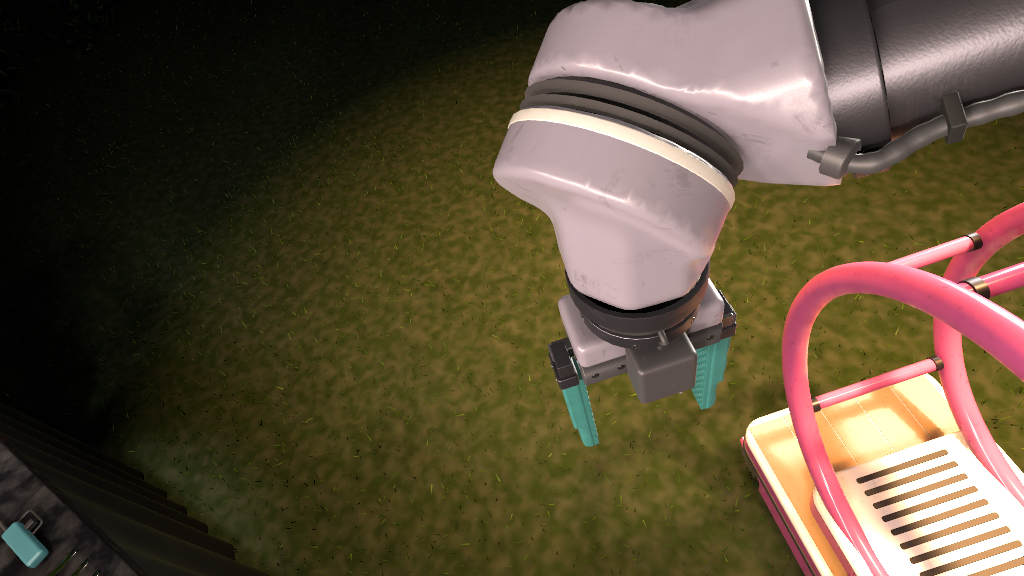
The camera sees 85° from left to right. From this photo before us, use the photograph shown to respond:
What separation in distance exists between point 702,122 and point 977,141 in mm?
2557

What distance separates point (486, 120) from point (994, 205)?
205.3 cm

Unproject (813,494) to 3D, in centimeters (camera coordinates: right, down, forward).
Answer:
(66.6, 45.6, 124.1)

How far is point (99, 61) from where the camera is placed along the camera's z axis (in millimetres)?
4378

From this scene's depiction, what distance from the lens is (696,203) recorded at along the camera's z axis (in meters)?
0.184

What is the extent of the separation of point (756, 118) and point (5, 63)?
6.282m

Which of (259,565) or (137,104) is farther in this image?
(137,104)

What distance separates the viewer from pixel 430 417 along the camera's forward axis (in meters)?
1.860

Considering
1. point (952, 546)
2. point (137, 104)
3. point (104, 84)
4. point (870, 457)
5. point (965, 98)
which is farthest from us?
point (104, 84)

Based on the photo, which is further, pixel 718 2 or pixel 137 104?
pixel 137 104

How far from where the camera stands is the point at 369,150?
286.7cm

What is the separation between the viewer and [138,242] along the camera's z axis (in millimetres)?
2811

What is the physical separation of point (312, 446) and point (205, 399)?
21.28 inches

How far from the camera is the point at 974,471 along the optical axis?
3.923ft

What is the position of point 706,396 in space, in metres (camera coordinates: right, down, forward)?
(0.137, 0.076, 0.395)

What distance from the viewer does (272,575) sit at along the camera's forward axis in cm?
165.4

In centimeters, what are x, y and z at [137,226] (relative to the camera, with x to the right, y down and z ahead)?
(-193.0, -31.7, 289.8)

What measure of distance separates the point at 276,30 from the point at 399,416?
11.079ft

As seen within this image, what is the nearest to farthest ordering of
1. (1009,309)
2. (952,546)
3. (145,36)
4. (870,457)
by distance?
(952,546)
(870,457)
(1009,309)
(145,36)

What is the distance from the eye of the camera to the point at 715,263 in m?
1.990

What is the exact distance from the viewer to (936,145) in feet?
6.889

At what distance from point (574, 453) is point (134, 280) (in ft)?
7.343

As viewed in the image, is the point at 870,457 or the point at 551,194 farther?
the point at 870,457
